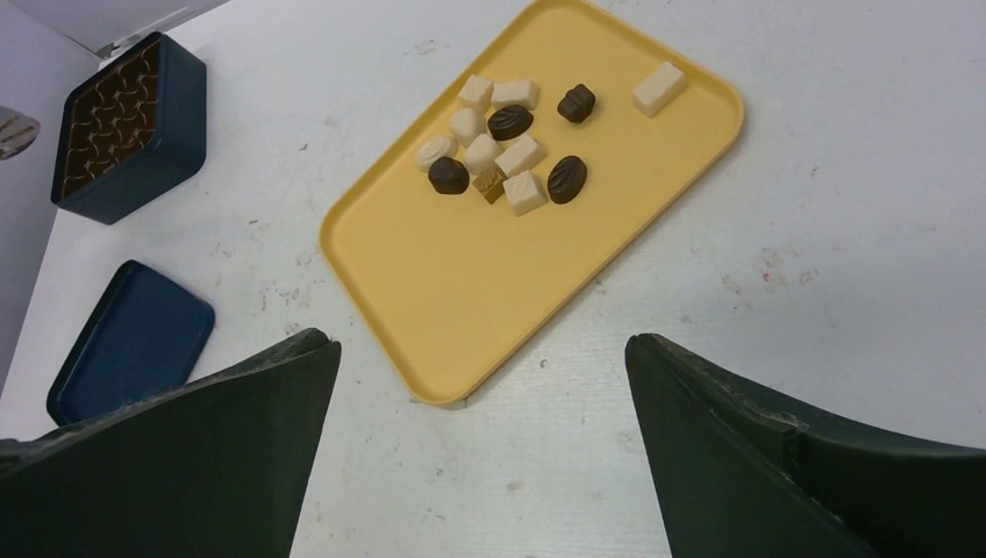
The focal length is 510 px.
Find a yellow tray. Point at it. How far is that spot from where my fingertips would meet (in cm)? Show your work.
Where the fingertips would meet: pixel (479, 340), depth ≈ 14.9 cm
Yellow tray: pixel (461, 272), depth ≈ 39.1 cm
Ahead = object depth - fingertip depth = 39.1 - 14.9 = 24.2 cm
Right of the fingertips ≈ -1.9 cm
Down from the fingertips ≈ -2.3 cm
Distance = √(ahead² + right² + down²) = √(24.2² + (-1.9)² + (-2.3)²) = 24.4 cm
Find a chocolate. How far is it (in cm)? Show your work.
Location: (512, 119)
Opposite edges: (493, 137), (524, 107)
Size in pixels = √((524 - 493)² + (137 - 107)²) = 43 px
Physical size ≈ 3.3 cm
Depth = focal length · physical size / size in pixels = 510 · 3.3 / 43 = 39.1 cm
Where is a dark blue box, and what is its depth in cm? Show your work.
Location: (131, 144)
Opposite edges: (51, 192), (206, 79)
Size in pixels = √((206 - 51)² + (192 - 79)²) = 192 px
Physical size ≈ 22.6 cm
Depth = focal length · physical size / size in pixels = 510 · 22.6 / 192 = 60.0 cm
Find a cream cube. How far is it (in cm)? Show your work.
Location: (665, 84)
Opposite edges: (639, 108), (679, 70)
Size in pixels = √((679 - 639)² + (108 - 70)²) = 55 px
Physical size ≈ 3.7 cm
Depth = focal length · physical size / size in pixels = 510 · 3.7 / 55 = 34.3 cm
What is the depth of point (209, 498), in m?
0.08
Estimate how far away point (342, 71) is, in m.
0.53
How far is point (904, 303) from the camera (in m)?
0.27
